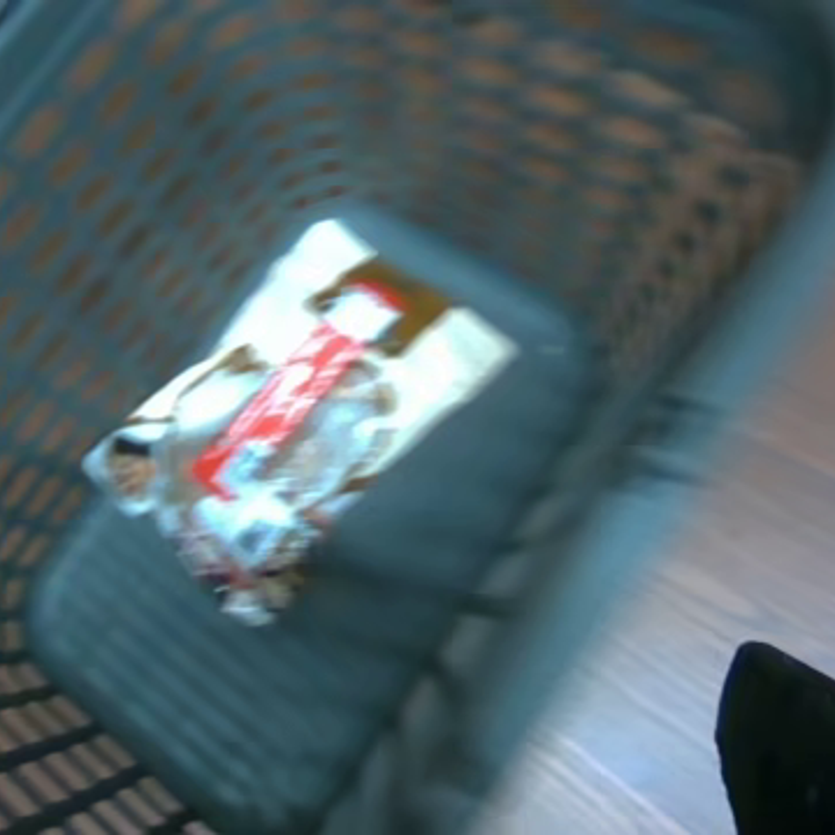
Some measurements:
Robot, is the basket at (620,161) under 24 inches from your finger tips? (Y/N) Y.
